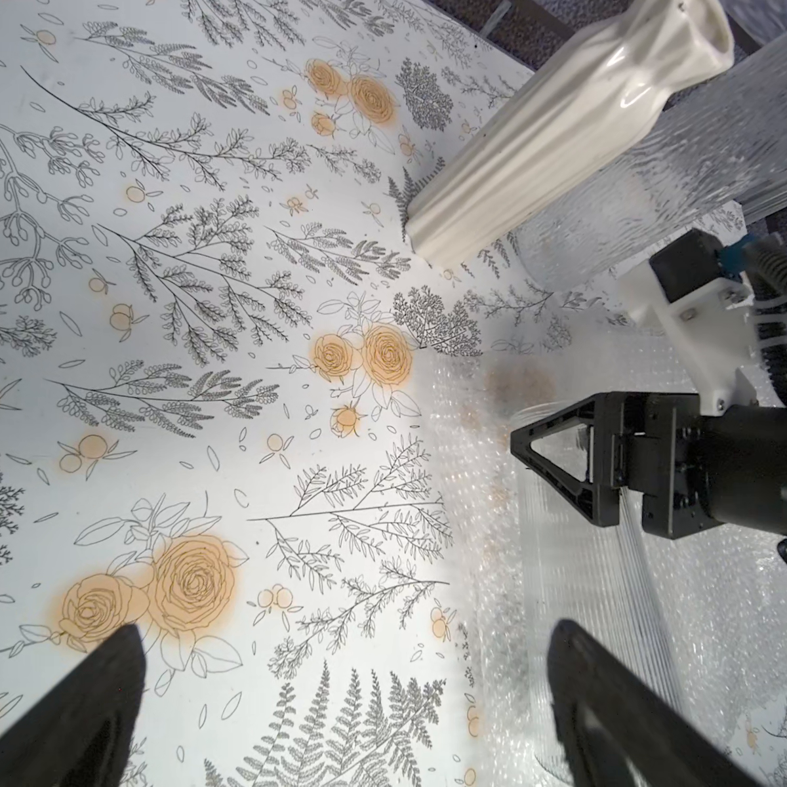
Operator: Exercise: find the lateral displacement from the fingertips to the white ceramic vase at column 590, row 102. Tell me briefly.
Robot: That's 11.8 cm to the right.
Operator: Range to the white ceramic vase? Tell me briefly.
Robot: 20.8 cm, roughly.
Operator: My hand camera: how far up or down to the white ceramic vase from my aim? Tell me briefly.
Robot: I'd say 10.8 cm up.
